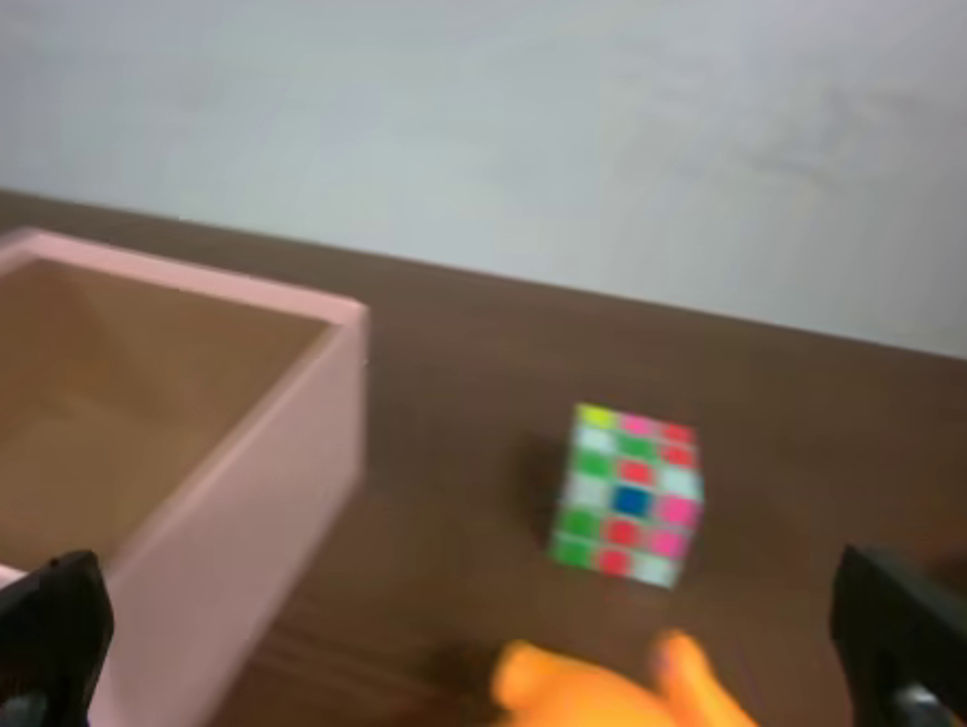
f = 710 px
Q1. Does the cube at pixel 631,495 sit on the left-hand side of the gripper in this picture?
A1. no

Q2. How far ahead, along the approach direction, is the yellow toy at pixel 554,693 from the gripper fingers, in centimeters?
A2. 8.0 centimeters

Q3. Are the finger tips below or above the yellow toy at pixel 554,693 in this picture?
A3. above

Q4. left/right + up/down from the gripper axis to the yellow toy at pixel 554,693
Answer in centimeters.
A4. right by 3.1 centimeters, down by 12.0 centimeters

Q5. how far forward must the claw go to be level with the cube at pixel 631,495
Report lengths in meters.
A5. 0.183 meters

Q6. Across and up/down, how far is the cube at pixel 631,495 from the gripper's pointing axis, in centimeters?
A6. right by 7.7 centimeters, down by 12.5 centimeters

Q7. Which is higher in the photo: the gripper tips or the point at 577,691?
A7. the gripper tips

